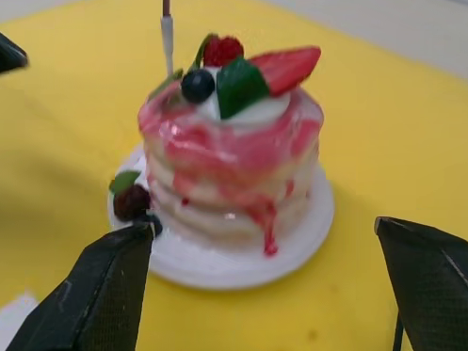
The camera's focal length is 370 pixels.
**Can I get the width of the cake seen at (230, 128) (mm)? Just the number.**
79

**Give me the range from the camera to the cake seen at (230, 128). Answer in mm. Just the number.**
146

